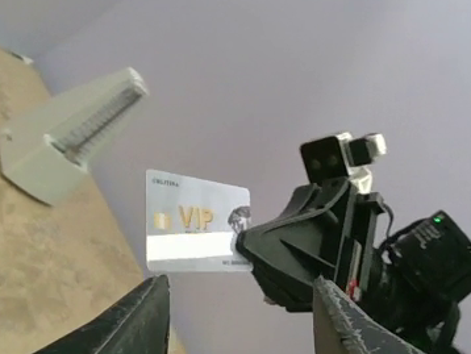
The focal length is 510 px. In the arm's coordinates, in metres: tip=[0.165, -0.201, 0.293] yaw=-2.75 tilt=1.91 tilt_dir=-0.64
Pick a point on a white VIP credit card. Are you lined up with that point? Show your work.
White VIP credit card: at (196, 217)
Where the gripper would land if lowered vertically: left of the picture
Error right in the picture ≈ -0.005 m (as if seen from straight overhead; perspective puts the point's pixel right of the landing spot)
Error up in the picture ≈ 0.142 m
Picture right, in the arm's axes = (cos(yaw), sin(yaw)) = (cos(-2.75), sin(-2.75)) = (-0.924, -0.382)
Picture up, in the arm's axes = (-sin(yaw), cos(yaw)) = (0.382, -0.924)
Move = error right · picture right + error up · picture up = -0.005 · (-0.924, -0.382) + 0.142 · (0.382, -0.924) = (0.059, -0.129) m
New position = tip + move = (0.165, -0.201) + (0.059, -0.129) = (0.224, -0.330) m
Distance to move = √(0.059² + (-0.129)²) = 0.142 m
Lined up (within 0.02 m)? 0.142 ≥ 0.02, so no
